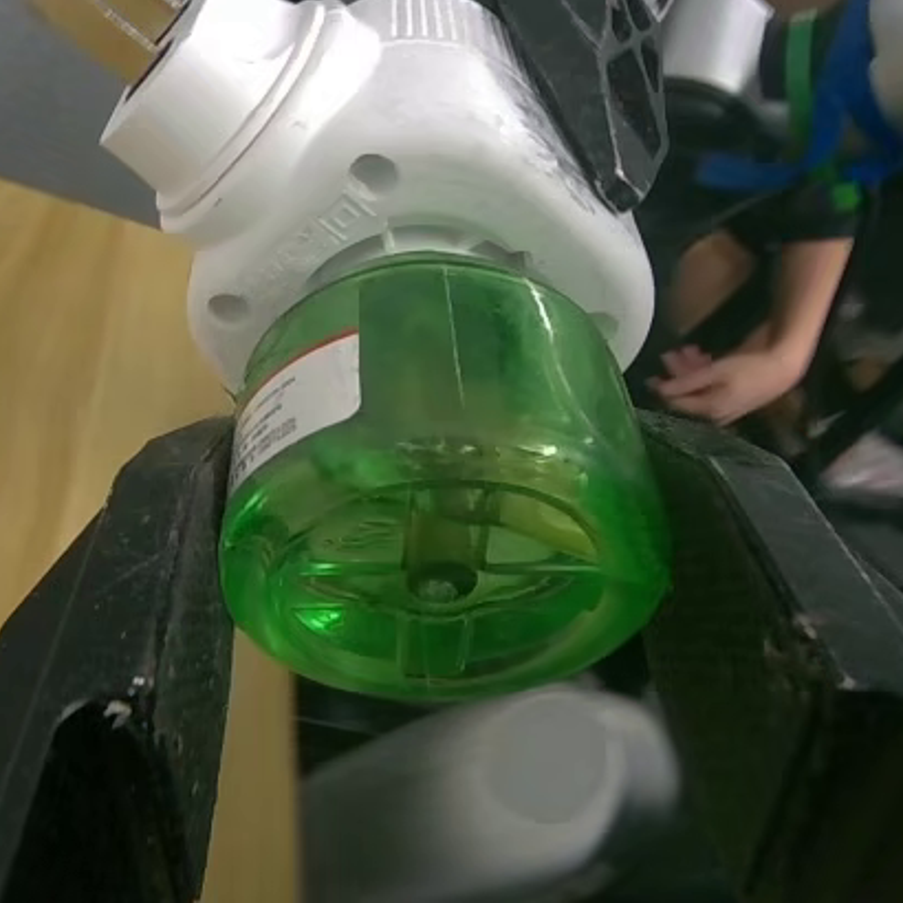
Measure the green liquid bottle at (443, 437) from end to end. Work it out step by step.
Actual span ≈ 4.7 cm
Edges: (443, 254), (443, 699)
Span in the image = 699 - 254 = 445 px
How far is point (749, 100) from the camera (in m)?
0.256
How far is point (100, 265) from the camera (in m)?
0.502
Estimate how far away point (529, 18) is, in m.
0.107
